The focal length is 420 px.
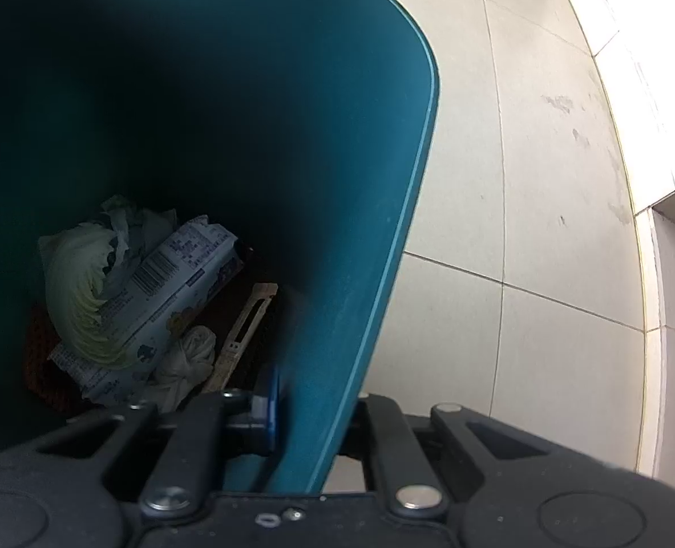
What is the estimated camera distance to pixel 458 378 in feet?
1.26

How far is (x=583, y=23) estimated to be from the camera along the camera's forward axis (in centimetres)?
71.8

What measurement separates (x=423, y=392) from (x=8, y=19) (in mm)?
408

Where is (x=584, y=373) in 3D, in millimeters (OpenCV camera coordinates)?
(291, 113, 425)

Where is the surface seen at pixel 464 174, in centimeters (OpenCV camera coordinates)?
(14.8, -11.4, 46.7)

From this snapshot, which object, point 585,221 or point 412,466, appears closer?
point 412,466

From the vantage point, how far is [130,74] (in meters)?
0.18

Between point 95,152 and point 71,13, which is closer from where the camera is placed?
point 71,13

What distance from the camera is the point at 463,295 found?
414mm

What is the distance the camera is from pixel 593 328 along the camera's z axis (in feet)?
1.47

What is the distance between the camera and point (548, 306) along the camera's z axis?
0.44m

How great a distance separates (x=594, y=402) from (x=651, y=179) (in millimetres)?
359

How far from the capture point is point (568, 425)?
39.8cm

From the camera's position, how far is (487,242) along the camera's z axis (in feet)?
1.45

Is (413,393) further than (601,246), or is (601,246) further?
(601,246)

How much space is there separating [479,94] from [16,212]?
551 millimetres

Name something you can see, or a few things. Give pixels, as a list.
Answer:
- light strip (247, 327)
- printed packet (168, 287)
- pale cabbage leaf (82, 287)
- crumpled white tissue (190, 354)

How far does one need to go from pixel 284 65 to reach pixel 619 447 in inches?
21.17
